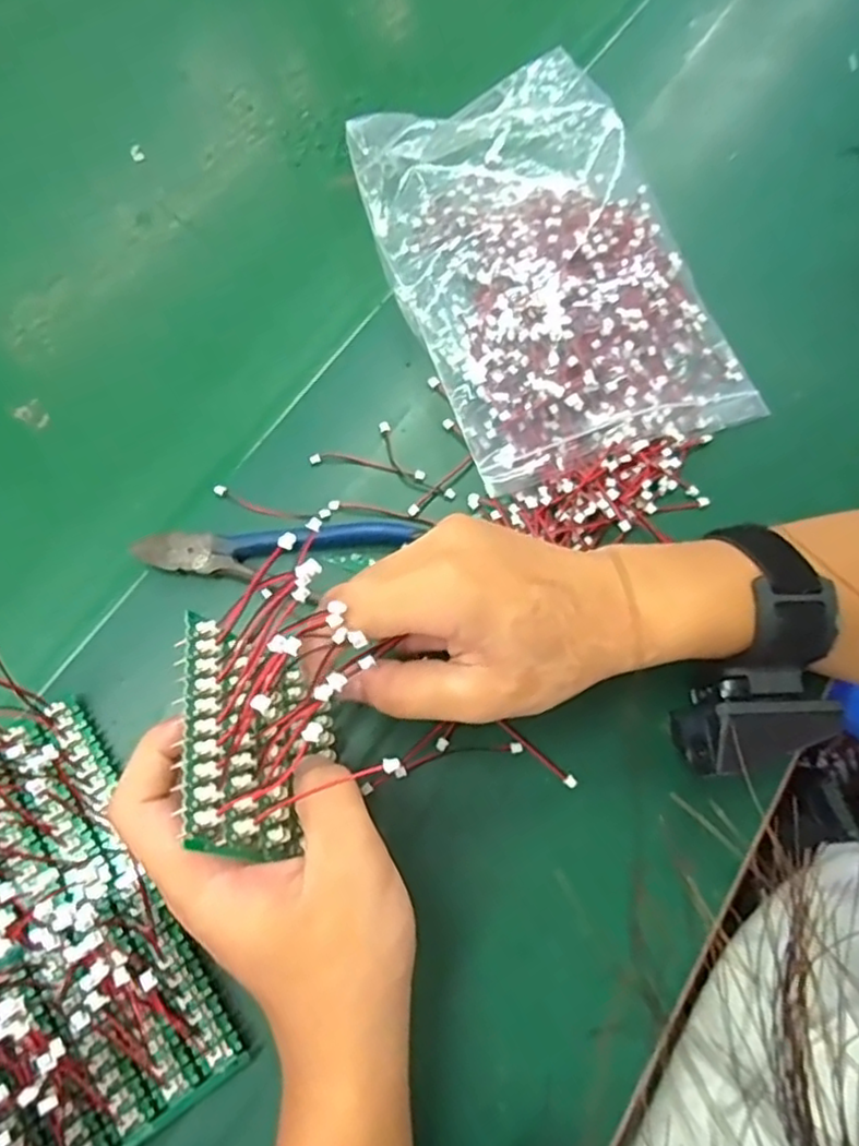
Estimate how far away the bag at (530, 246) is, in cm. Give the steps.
Endpoints: (521, 67), (699, 438)
Actual span ≈ 22.2 cm
Apparent span = √((699 - 521)² + (438 - 67)²) = 411 px
Focal length ≈ 720 px
Distance from the camera = focal length × actual span / apparent span = 720 × 22.2 / 411 = 38.9 cm
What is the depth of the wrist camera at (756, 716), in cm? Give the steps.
Endpoints: (693, 770), (836, 701)
Actual span ≈ 6.6 cm
Apparent span = √((836 - 693)² + (770 - 701)²) = 159 px
Distance from the camera = focal length × actual span / apparent span = 720 × 6.6 / 159 = 29.9 cm
